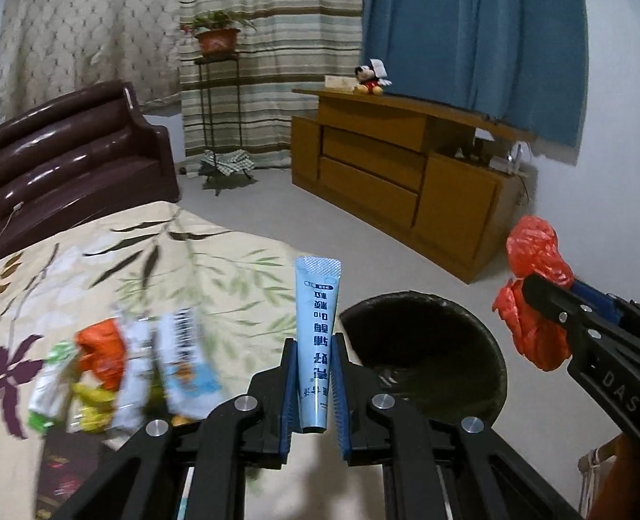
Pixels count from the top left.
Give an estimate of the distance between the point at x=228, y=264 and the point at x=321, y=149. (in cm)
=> 148.9
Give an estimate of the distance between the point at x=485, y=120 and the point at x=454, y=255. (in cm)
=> 59.8
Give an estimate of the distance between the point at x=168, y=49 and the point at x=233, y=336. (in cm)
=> 247.6
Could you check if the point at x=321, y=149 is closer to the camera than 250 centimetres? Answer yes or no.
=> Yes.
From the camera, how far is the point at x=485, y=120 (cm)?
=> 89.1
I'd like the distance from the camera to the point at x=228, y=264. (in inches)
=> 11.3
